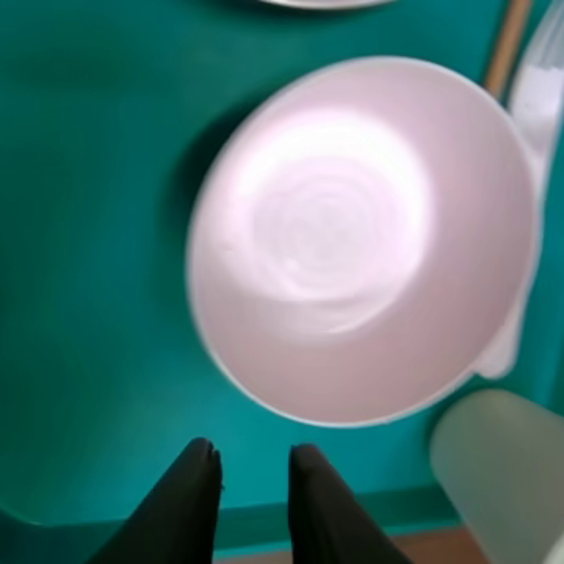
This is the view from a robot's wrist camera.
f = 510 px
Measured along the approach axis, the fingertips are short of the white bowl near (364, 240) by 12.2 centimeters.
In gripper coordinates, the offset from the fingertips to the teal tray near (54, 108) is 6.7 centimeters left, 5.0 centimeters up and 10.7 centimeters forward.
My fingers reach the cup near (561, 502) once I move 10.7 centimeters right, 7.3 centimeters down and 5.4 centimeters forward.
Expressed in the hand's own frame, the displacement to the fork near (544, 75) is 11.5 centimeters right, 5.8 centimeters up and 14.5 centimeters forward.
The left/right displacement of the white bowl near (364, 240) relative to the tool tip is 4.5 centimeters right.
